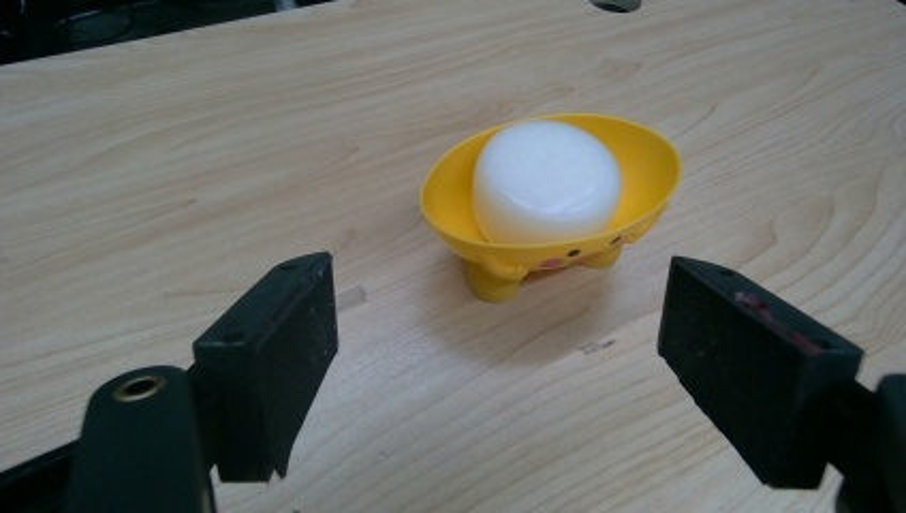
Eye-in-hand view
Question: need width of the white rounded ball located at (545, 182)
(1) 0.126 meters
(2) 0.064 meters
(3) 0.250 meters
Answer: 2

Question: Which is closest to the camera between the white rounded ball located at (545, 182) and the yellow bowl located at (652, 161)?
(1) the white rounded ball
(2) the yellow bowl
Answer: 1

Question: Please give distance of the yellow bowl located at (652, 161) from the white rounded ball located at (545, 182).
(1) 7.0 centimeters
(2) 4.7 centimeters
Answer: 1

